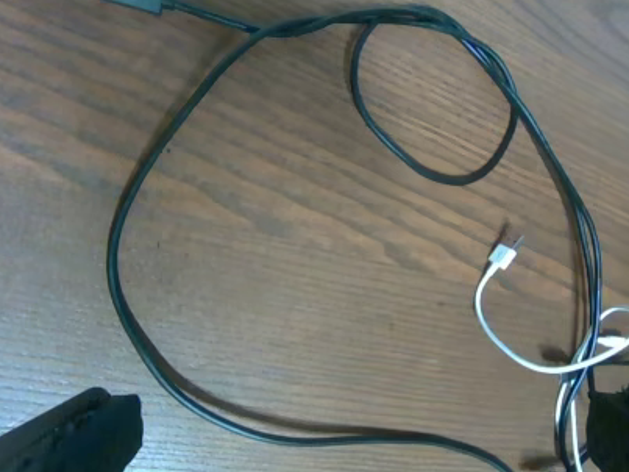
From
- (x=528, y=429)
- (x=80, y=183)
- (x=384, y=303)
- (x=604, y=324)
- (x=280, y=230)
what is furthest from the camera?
(x=604, y=324)

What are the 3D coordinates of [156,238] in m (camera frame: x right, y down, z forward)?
(-0.075, 0.001, 0.253)

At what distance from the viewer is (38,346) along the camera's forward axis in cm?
23.3

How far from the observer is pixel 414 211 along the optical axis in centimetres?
31.1

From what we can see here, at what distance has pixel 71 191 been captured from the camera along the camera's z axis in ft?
0.788

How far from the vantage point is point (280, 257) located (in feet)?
0.908

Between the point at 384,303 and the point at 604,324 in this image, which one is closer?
the point at 384,303

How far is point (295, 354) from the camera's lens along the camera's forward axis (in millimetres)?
278

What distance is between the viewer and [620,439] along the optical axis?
0.084 meters

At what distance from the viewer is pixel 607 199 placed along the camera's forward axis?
38.3 cm

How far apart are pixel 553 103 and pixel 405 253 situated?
0.175 m

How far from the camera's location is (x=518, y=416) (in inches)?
13.25

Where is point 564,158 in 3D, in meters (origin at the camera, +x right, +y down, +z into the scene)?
(0.189, -0.058, 0.365)

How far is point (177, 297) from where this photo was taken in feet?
0.839

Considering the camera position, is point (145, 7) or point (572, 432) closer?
point (145, 7)

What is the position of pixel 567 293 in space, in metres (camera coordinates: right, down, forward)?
(0.189, 0.043, 0.360)

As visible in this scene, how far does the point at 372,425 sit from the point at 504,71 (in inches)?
9.93

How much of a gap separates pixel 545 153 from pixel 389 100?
5.36 inches

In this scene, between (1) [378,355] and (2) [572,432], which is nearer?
(1) [378,355]

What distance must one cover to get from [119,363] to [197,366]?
1.40 inches

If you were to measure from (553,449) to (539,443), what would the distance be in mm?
15

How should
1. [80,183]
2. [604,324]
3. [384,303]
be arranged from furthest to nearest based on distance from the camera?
[604,324] → [384,303] → [80,183]

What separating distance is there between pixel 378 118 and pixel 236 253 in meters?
0.118
